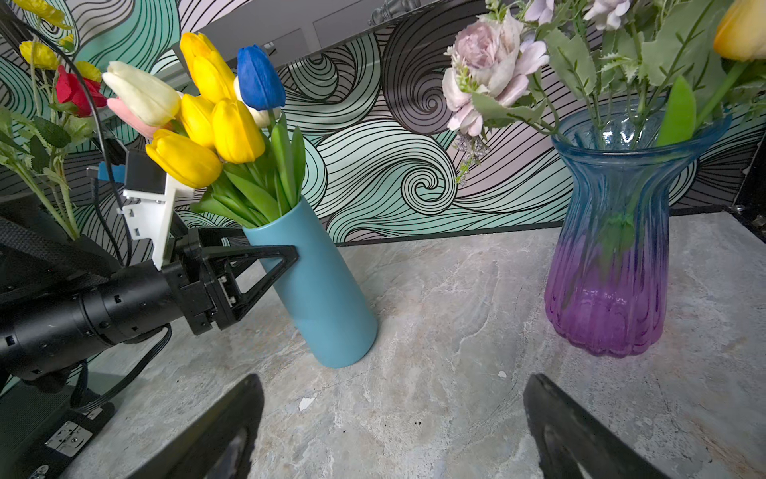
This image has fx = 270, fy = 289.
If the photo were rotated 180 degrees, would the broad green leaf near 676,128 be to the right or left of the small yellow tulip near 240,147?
left
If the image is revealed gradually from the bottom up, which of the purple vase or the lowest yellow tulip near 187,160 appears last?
the lowest yellow tulip
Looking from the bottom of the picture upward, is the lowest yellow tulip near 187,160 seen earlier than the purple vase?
no
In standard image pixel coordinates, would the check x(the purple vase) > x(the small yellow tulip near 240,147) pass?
yes
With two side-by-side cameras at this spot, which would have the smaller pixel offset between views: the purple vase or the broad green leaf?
the purple vase
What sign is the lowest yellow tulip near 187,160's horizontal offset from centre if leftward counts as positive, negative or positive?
positive
